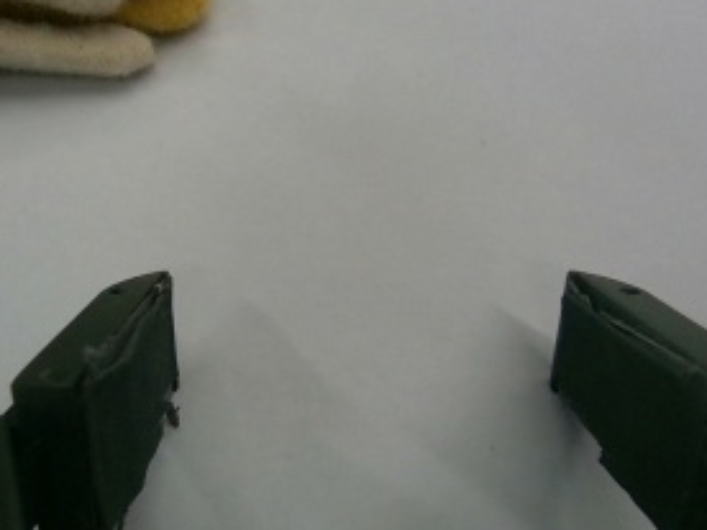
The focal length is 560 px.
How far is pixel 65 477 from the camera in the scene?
6.1 cm

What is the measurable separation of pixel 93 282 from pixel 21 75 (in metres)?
0.079

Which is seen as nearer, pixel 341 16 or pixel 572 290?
pixel 572 290

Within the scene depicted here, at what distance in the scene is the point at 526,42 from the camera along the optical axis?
0.523 feet

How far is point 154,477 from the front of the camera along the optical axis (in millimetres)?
85

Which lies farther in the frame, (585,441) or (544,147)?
(544,147)

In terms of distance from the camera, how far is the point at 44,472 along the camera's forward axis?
0.061 m

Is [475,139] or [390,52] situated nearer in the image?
[475,139]

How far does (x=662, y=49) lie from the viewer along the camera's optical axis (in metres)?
0.162

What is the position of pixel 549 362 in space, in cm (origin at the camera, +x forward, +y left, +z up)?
(10.3, -3.5, -1.8)

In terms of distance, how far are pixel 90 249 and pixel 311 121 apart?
6.0cm

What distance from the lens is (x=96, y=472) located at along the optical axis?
0.061 m

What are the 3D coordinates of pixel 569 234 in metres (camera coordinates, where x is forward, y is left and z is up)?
(0.115, -0.043, 0.006)

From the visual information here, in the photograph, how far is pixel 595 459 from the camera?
100 millimetres

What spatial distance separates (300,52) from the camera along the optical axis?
0.501 feet

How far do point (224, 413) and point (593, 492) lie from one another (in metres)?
0.065

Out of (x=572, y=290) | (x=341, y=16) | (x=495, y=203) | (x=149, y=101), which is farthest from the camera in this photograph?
(x=341, y=16)

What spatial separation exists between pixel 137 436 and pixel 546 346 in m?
0.072

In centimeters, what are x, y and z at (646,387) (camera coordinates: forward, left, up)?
(7.2, -3.7, -1.6)

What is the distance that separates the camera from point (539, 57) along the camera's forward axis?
157 millimetres

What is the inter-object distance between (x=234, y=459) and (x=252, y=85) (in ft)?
0.312

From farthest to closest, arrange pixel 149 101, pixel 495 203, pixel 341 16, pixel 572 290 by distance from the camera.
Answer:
pixel 341 16 > pixel 149 101 > pixel 495 203 > pixel 572 290
